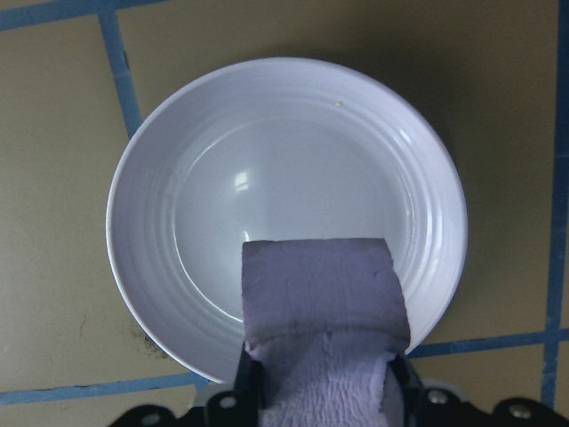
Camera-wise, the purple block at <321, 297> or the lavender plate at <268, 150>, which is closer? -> the purple block
